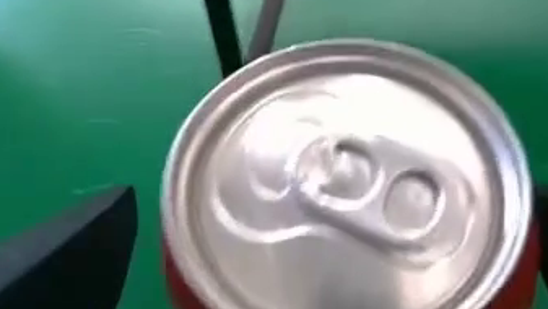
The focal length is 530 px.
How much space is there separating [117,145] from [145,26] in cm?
7.8

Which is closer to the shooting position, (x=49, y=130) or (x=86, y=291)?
(x=86, y=291)

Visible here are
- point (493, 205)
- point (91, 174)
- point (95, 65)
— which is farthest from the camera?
point (95, 65)

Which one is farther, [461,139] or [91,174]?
[91,174]

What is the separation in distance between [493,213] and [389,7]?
20.7 centimetres

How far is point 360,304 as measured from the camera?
0.08m

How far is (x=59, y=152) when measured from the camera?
0.801ft

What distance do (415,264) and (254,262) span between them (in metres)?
0.03

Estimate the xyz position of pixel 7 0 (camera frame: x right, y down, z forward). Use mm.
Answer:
(-158, -91, 313)

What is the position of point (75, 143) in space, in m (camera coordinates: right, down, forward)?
(-0.091, -0.005, 0.245)

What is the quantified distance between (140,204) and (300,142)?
14.5cm

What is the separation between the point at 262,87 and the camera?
0.324ft

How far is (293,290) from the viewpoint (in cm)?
8.2

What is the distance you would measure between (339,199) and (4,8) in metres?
0.29

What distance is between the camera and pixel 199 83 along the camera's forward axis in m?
0.26

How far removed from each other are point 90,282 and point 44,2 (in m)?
0.27

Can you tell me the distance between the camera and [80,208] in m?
0.10

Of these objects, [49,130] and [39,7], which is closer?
[49,130]

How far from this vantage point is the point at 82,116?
10.02 inches

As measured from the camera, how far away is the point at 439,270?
0.264 feet

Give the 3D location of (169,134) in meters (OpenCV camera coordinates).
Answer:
(-0.047, -0.009, 0.242)

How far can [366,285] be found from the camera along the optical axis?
3.17 inches

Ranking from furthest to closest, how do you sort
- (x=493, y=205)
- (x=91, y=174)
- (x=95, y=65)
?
(x=95, y=65), (x=91, y=174), (x=493, y=205)
